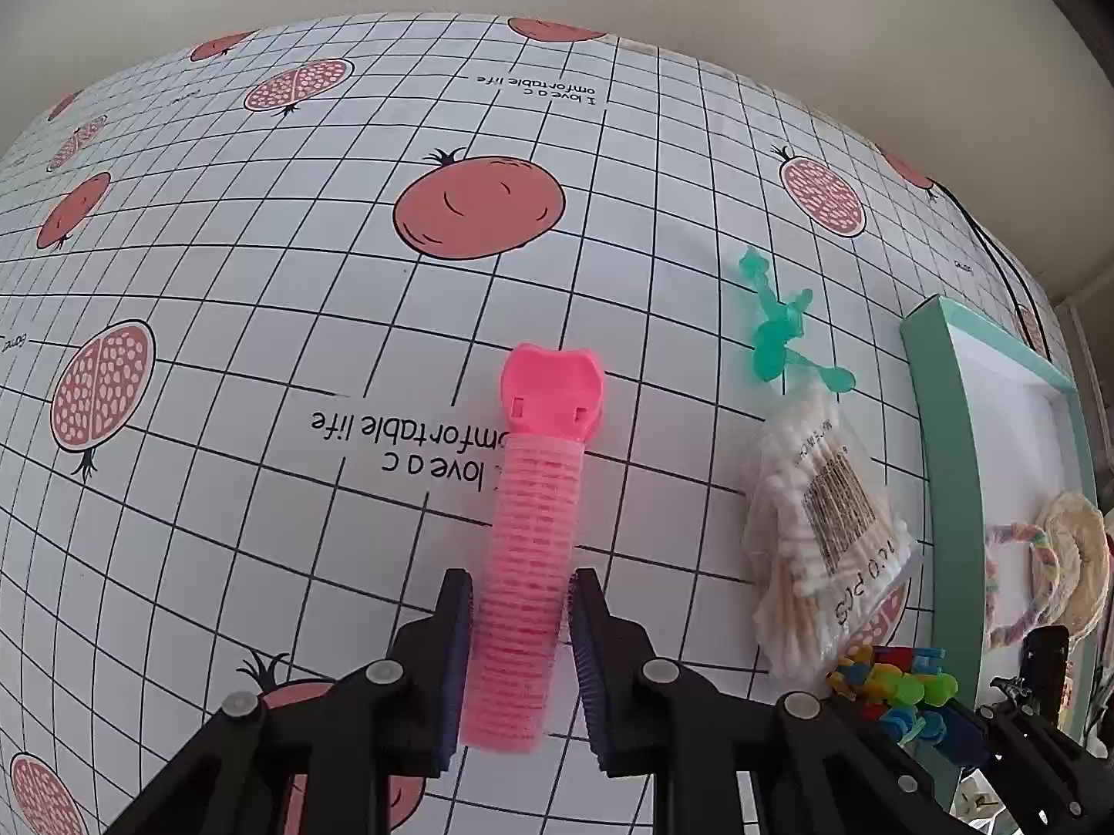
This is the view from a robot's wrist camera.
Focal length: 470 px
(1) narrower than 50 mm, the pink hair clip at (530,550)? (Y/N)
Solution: Y.
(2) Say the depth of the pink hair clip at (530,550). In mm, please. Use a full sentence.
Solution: Seen from the camera, the pink hair clip at (530,550) lies at a depth of 117 mm.
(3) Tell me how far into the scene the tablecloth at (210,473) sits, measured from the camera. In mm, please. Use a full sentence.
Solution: From the look of it, the tablecloth at (210,473) is 139 mm from the camera.
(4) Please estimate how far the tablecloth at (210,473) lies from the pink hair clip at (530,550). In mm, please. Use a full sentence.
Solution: As the crow flies, the tablecloth at (210,473) to the pink hair clip at (530,550) is 113 mm.
